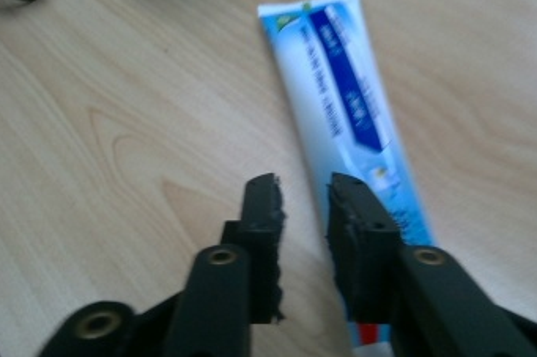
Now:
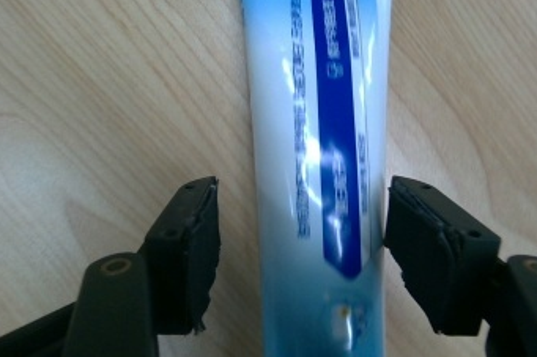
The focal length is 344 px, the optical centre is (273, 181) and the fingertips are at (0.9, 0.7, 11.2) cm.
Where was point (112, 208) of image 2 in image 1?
[197, 181]
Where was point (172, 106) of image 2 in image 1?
[232, 112]
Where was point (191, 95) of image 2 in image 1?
[244, 103]
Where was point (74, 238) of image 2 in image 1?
[169, 207]
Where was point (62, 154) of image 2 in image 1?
[160, 153]
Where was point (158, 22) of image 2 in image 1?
[219, 69]
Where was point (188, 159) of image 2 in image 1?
[248, 140]
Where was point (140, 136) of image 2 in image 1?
[213, 132]
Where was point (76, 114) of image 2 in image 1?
[169, 127]
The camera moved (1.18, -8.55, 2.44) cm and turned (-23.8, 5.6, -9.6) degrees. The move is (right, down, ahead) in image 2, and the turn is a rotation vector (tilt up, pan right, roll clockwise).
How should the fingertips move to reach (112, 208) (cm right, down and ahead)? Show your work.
In image 1: (197, 181)
Lens distortion: small
With the camera's turn undone = (197, 181) rotated by (23.8, -5.6, 9.6) degrees = (165, 9)
Parallax in y = 9 - 208 = -199 px
Pixels from centre = 9 - 181 = -172 px
Depth = (focal length · move down - pixels from centre · move ahead) / parallax = (344 · (-8.55) - (-172) · 2.44) / (-199) = (-2941.2 - (-419.68)) / (-199) = -2521.52 / (-199) = 12.7 cm
Right of the camera = (x - centre x) · depth / focal length = (112 - 273) · 12.7 / 344 = -5.9 cm
Down from the camera = (y - centre y) · depth / focal length = (208 - 181) · 12.7 / 344 = 1.0 cm
From the fingertips = (right, down, depth) - fingertips = (-5.9, 1.0, 12.7) - (0.9, 0.7, 11.2) = (-6.8, 0.3, 1.5) cm
Between the fingers? no
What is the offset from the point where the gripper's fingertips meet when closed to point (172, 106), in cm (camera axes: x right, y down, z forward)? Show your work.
In image 1: (232, 112)
Lens distortion: small
With the camera's turn undone = (232, 112) rotated by (23.8, -5.6, 9.6) degrees = (214, -75)
Parallax in y = -75 - 106 = -181 px
Pixels from centre = -75 - 181 = -256 px
Depth = (focal length · move down - pixels from centre · move ahead) / parallax = (344 · (-8.55) - (-256) · 2.44) / (-181) = (-2941.2 - (-624.64)) / (-181) = -2316.56 / (-181) = 12.8 cm
Right of the camera = (x - centre x) · depth / focal length = (172 - 273) · 12.8 / 344 = -3.8 cm
Down from the camera = (y - centre y) · depth / focal length = (106 - 181) · 12.8 / 344 = -2.8 cm
From the fingertips = (right, down, depth) - fingertips = (-3.8, -2.8, 12.8) - (0.9, 0.7, 11.2) = (-4.7, -3.5, 1.6) cm
Between the fingers? no
